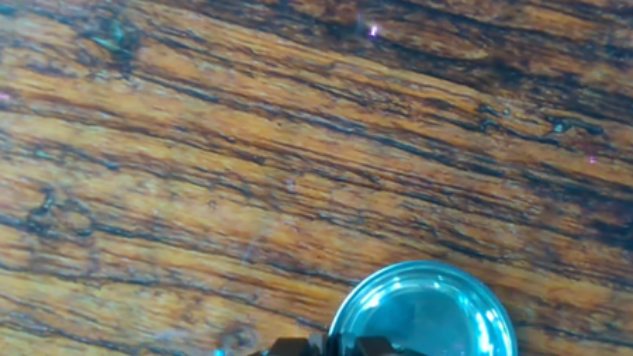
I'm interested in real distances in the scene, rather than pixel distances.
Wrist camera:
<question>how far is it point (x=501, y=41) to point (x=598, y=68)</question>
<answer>around 4.5 centimetres</answer>
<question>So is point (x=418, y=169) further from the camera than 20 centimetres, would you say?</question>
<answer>yes</answer>
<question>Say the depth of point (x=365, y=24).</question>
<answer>around 27.3 centimetres</answer>
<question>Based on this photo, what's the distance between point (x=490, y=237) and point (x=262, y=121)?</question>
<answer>around 11.1 centimetres</answer>
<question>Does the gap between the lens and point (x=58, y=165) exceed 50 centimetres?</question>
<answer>no</answer>
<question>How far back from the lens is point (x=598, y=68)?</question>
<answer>around 27.6 centimetres</answer>
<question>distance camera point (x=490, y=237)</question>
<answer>around 27.5 centimetres</answer>
